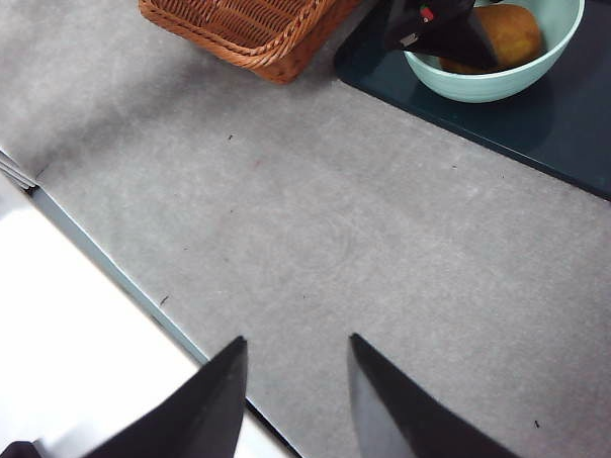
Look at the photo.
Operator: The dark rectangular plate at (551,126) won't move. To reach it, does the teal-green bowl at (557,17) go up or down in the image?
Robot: down
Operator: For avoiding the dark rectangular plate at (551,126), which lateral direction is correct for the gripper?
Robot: left
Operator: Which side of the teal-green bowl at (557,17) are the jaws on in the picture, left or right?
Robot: left
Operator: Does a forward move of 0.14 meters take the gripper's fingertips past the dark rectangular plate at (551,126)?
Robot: No.
